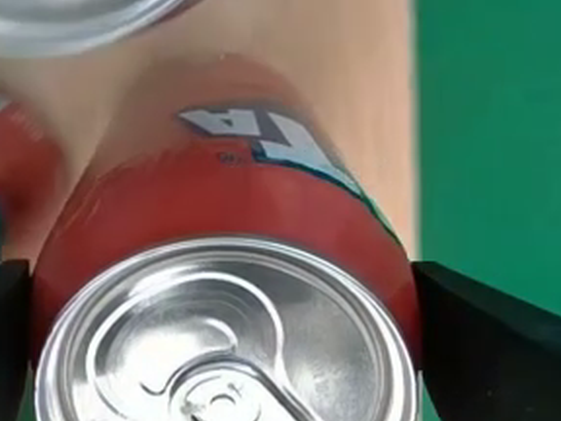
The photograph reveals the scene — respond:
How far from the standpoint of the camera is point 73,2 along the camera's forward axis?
2.35 inches

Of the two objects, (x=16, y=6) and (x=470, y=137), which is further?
(x=470, y=137)

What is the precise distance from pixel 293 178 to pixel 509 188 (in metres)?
0.180

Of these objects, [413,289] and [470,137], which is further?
[470,137]

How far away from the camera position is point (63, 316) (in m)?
0.082

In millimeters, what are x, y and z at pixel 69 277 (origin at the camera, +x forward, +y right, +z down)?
(85, -30, 9)

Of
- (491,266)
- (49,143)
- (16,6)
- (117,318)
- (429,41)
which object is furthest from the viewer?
(491,266)

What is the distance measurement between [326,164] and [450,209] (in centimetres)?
16.2

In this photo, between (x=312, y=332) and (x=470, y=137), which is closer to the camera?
(x=312, y=332)

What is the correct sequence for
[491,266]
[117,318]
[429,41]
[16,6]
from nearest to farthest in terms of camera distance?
1. [16,6]
2. [117,318]
3. [429,41]
4. [491,266]

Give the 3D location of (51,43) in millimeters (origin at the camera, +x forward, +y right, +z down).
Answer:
(60, -23, -17)

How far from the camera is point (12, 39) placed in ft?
0.196

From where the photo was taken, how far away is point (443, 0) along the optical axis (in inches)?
8.97

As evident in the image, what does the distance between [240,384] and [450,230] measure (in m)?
0.190

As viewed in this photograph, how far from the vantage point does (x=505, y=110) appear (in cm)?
24.5

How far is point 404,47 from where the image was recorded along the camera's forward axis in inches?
7.47

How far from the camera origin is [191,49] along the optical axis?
0.187 m

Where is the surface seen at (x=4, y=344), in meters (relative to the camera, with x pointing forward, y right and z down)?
(0.084, -0.038, 0.019)

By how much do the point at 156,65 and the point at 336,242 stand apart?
119mm

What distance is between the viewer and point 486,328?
9.0 centimetres

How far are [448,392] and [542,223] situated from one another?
0.594 feet

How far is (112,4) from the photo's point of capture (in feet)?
0.198
